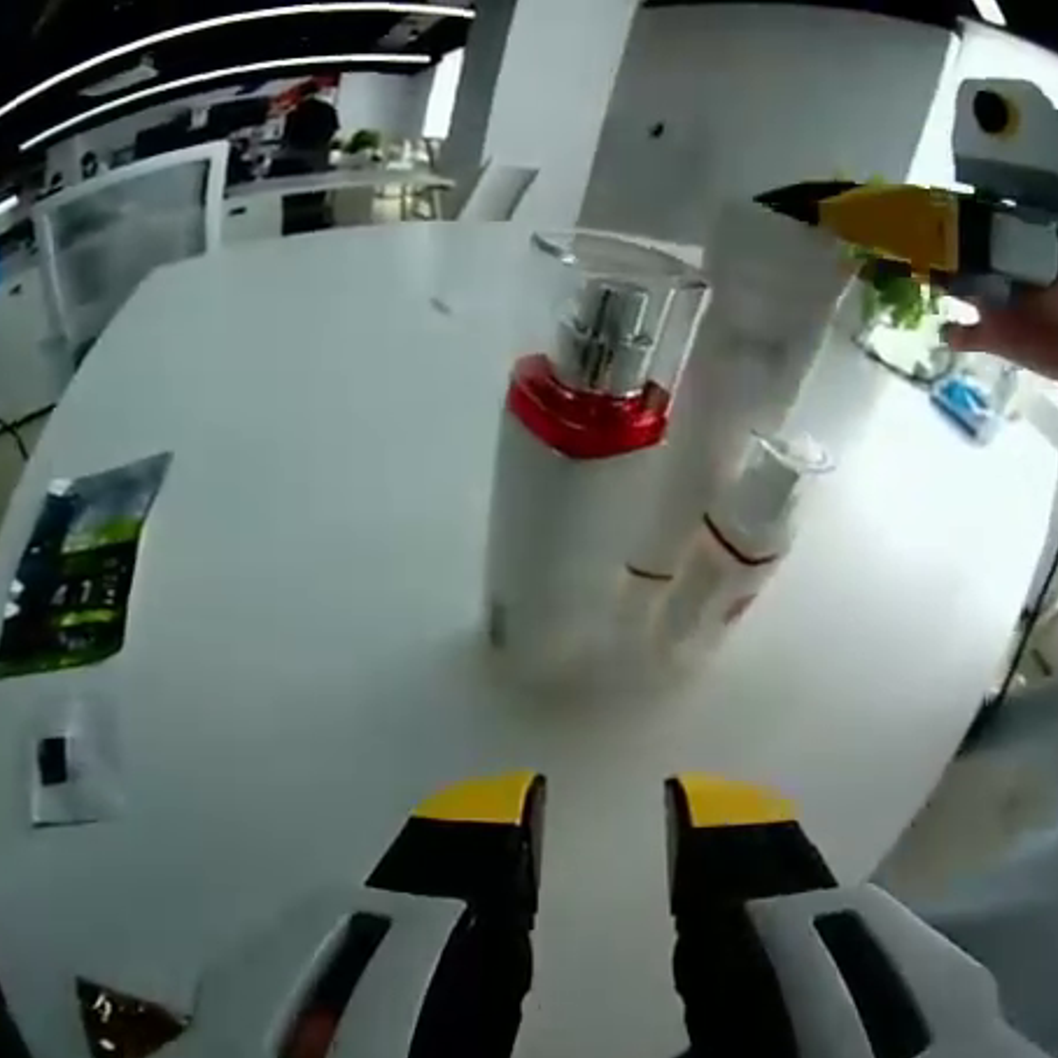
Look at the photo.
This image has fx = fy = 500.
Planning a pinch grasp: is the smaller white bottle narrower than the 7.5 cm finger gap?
Yes.
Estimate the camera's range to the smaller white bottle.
About 16.3 cm.
